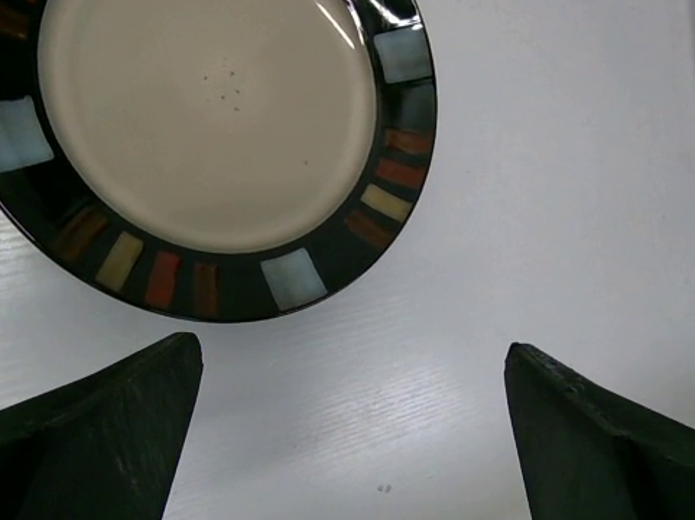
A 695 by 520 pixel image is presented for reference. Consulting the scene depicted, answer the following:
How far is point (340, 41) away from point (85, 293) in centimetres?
17.9

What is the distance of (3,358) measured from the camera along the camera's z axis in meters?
0.245

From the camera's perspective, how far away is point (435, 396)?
13.53 inches

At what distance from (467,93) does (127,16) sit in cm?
19.5

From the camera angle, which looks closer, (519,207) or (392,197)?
(392,197)

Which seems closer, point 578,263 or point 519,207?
point 519,207

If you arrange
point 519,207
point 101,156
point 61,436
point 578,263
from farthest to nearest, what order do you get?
point 578,263 → point 519,207 → point 101,156 → point 61,436

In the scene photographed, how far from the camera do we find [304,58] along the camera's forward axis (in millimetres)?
296

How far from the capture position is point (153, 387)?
0.397 feet

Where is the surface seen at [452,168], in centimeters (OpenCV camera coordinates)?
(6.5, -5.6, 34.8)

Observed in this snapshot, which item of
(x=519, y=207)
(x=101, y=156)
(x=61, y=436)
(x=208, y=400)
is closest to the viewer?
(x=61, y=436)

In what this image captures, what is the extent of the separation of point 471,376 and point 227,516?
16.7 centimetres

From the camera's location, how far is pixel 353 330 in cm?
31.9

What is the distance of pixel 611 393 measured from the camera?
10.1 centimetres

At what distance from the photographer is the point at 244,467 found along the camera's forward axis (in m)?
0.292

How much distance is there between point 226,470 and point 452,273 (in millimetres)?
172

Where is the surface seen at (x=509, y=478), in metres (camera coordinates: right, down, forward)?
(0.109, 0.148, 0.371)

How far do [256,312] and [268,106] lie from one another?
0.103 meters

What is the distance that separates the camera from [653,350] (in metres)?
0.436

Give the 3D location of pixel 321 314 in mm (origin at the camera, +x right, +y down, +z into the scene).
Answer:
(-14, 30, 310)

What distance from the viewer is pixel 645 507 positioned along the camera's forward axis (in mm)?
70

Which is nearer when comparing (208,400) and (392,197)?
(208,400)

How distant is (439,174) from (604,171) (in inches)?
5.79
